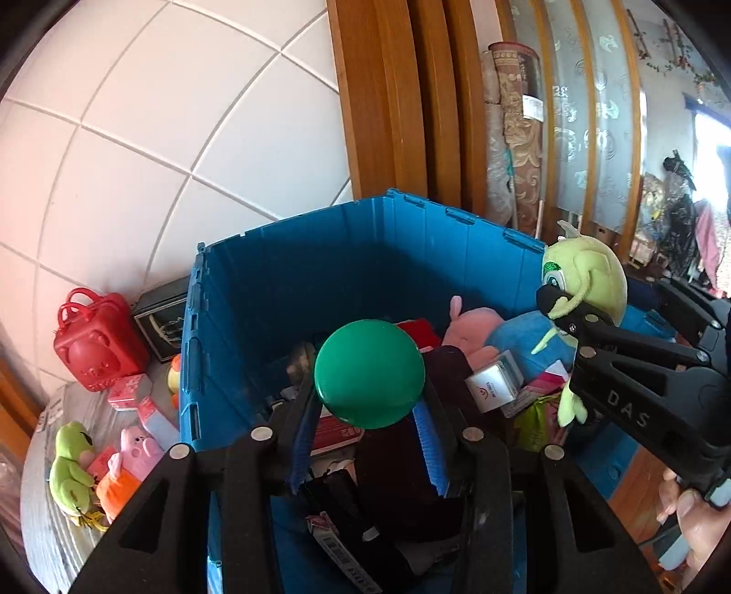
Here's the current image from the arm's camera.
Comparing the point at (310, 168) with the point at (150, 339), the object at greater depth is the point at (310, 168).
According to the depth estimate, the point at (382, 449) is 22.4 cm from the camera.
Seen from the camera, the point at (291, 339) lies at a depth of 60.1 cm.
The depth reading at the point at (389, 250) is 60.0 cm.
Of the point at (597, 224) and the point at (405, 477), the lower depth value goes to the point at (405, 477).
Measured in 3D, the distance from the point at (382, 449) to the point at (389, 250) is 45.3 cm.
